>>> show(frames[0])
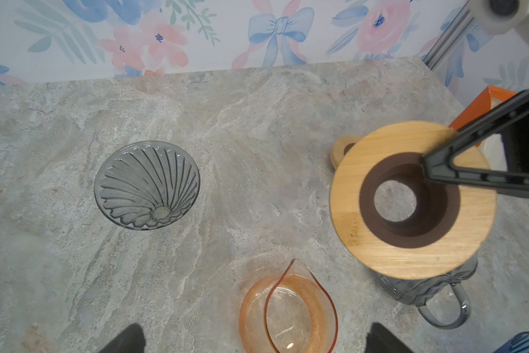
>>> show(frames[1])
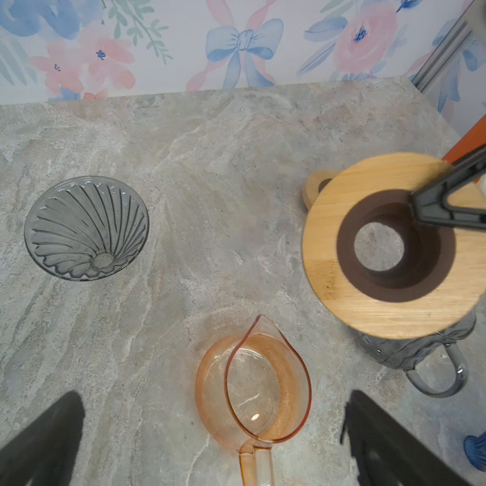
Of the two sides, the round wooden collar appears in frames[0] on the right.
